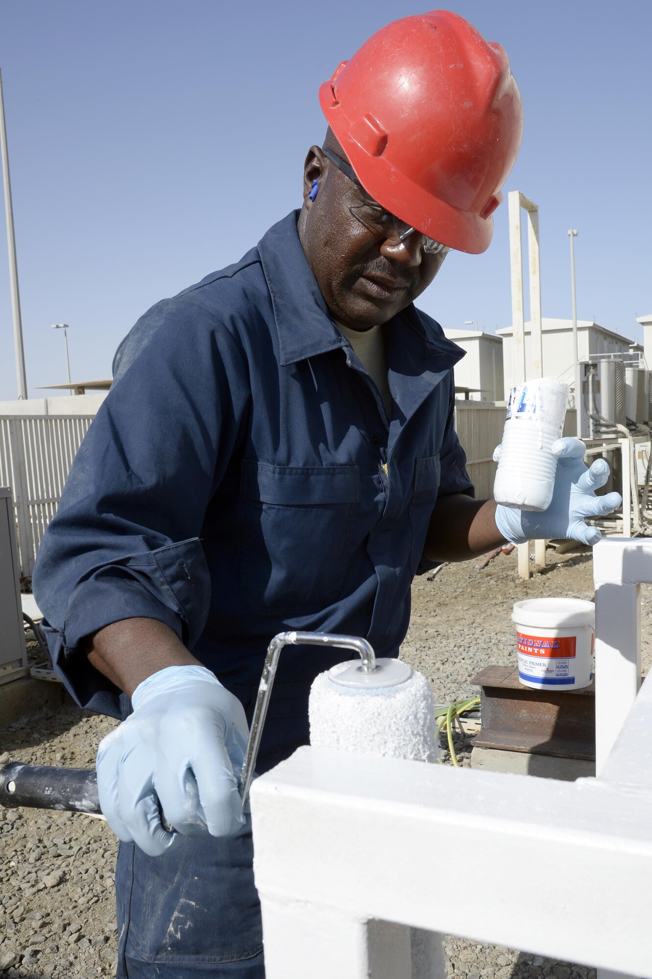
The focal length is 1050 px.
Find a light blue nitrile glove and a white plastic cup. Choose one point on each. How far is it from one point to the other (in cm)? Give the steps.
Light blue nitrile glove: at (174, 761), depth ≈ 80.3 cm
White plastic cup: at (531, 444), depth ≈ 107.0 cm
Gap in the image plane ≈ 41.2 cm
Depth gap = 107.0 - 80.3 = 26.7 cm
Straight-line distance = √(gap in the image plane² + depth gap²) = √(41.2² + 26.7²) = 49.1 cm
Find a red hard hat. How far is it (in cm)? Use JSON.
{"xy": [429, 123], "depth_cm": 106.2}
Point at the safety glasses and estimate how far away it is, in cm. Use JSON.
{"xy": [380, 213], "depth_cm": 109.5}
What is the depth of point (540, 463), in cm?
107.4
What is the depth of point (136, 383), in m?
0.991
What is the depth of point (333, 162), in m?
1.124
